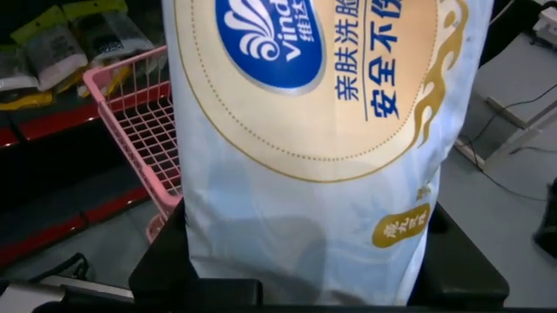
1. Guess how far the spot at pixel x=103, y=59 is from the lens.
approximately 70.5cm
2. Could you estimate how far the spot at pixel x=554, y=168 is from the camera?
approximately 173.4cm
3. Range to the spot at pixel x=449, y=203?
approximately 140.0cm
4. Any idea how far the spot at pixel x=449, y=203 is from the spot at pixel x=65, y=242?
approximately 162.5cm
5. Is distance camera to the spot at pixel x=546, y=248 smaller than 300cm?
yes
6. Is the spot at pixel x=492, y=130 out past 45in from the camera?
yes
